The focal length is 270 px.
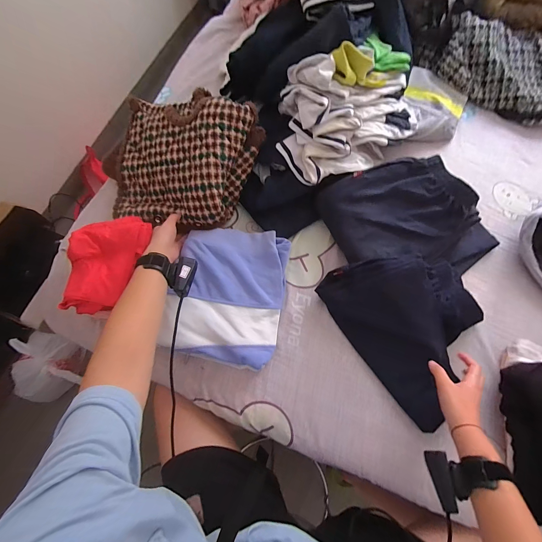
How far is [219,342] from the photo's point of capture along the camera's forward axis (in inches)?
20.54

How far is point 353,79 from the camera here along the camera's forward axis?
1.824ft

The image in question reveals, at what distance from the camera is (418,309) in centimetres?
52.7

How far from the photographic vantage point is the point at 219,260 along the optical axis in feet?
1.87

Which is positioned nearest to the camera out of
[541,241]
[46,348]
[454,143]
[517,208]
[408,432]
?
[408,432]

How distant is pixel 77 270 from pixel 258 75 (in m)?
0.60

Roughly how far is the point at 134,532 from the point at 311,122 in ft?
2.18

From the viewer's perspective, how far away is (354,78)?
0.56 m

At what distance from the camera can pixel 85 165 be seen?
122.1 cm

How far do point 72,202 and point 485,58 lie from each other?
162.2 cm

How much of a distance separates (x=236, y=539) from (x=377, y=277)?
0.49 metres

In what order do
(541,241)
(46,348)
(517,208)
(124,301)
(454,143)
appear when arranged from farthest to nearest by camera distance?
(46,348), (454,143), (517,208), (541,241), (124,301)

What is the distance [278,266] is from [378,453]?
40.7 cm

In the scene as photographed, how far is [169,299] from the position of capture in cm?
50.0

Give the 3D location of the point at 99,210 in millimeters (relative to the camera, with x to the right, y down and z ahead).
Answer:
(-442, -156, 691)

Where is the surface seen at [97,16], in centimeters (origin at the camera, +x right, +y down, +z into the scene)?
(-82.6, -120.8, 127.9)

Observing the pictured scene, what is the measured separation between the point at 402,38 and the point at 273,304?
0.72 m

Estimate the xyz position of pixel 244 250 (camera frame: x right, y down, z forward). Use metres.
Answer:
(-0.058, -0.045, 0.588)

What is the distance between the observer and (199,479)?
1.602 ft

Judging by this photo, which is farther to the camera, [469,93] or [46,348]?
[46,348]

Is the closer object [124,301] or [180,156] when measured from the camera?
[124,301]

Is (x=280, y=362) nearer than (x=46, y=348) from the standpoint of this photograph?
Yes

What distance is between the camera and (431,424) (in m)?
0.50
